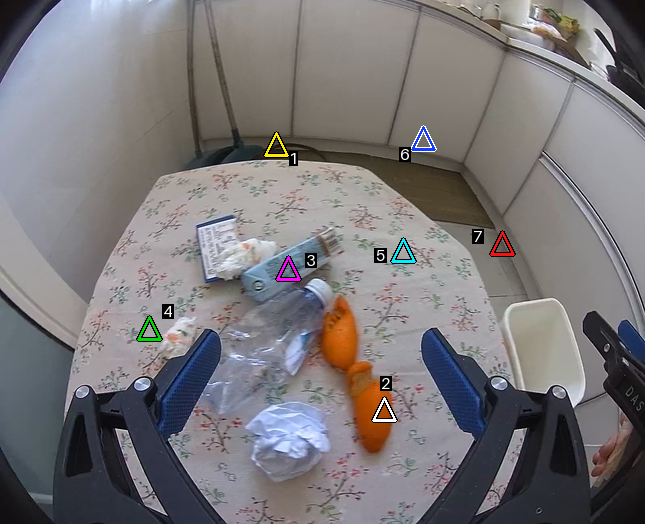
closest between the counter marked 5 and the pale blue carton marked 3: the pale blue carton
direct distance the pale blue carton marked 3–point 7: 951 mm
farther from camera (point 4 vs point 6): point 6
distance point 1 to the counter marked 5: 828 mm
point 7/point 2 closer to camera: point 2
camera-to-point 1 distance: 959 mm
